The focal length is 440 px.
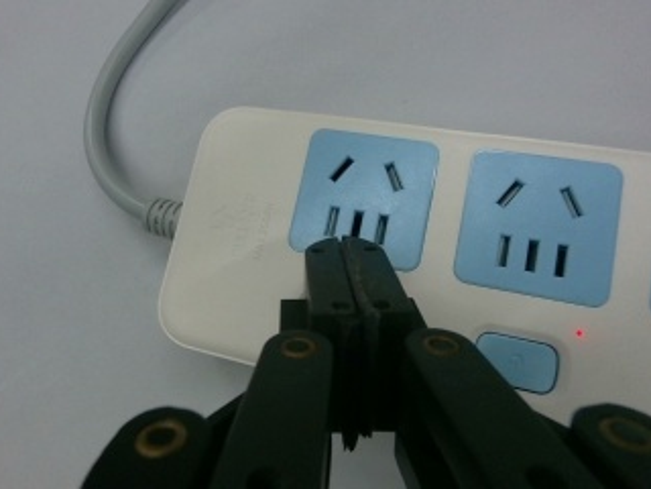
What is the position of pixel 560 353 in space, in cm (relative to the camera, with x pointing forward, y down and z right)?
(10.1, 2.5, 5.3)

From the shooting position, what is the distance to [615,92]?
5.56 inches

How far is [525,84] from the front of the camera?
5.74 inches

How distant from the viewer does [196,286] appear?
118 mm

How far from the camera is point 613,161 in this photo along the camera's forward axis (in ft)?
0.353

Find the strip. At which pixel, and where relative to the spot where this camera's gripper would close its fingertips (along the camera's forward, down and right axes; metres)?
[487, 233], offset (-0.005, -0.009, 0.034)

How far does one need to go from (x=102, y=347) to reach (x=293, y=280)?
0.272 feet

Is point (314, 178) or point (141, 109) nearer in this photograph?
point (314, 178)

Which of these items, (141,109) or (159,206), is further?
(141,109)

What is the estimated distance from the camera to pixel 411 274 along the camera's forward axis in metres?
0.109

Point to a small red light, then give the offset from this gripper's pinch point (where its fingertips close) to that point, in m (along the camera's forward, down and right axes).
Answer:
(578,333), offset (-0.011, 0.013, 0.052)

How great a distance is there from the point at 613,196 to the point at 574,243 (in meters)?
0.014

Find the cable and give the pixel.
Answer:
(96, 133)

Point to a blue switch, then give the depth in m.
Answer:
(513,361), 0.103 m

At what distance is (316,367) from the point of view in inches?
2.62

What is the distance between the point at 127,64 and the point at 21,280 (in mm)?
93

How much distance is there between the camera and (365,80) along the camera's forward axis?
6.09 inches

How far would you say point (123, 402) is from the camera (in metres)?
0.145

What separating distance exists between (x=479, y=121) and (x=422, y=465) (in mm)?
112

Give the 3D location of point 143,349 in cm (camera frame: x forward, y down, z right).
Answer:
(14.7, 3.6, -6.2)
